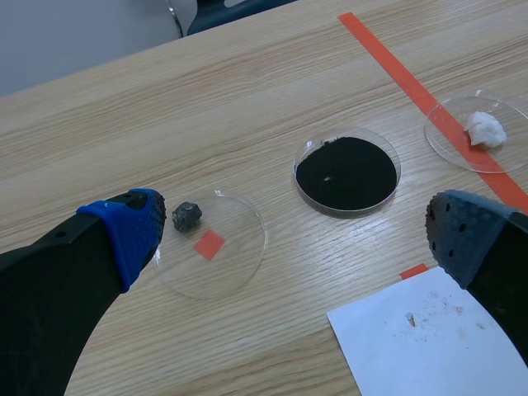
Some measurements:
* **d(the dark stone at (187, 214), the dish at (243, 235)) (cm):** 5
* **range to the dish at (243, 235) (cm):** 26
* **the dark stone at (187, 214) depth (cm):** 26
